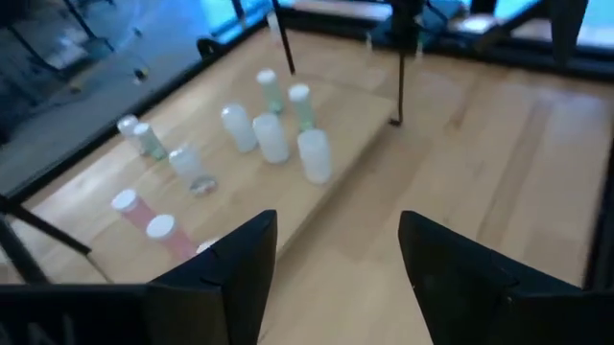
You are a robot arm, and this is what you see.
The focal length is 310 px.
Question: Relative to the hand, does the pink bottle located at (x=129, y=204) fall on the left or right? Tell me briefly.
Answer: That's left.

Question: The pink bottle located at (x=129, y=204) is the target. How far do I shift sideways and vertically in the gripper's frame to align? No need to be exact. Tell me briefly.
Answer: It's 20 cm to the left and 8 cm down.

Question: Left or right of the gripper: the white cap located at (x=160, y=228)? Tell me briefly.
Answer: Going by the photo, left.

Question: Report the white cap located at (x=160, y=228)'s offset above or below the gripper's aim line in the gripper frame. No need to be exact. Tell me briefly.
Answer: The gripper should go 9 cm down.

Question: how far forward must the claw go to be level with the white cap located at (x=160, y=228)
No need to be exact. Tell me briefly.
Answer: 16 cm more.

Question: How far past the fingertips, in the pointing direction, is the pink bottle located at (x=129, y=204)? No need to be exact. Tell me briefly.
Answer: I'd say 19 cm.

